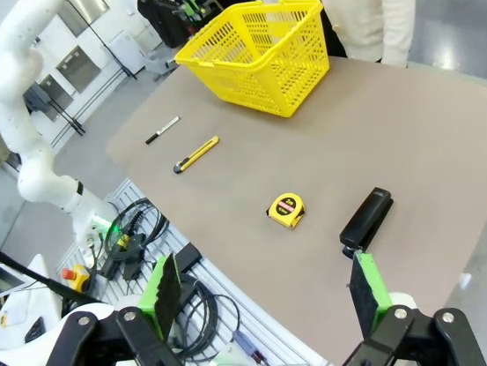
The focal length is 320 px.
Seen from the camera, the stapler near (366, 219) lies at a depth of 46 cm.
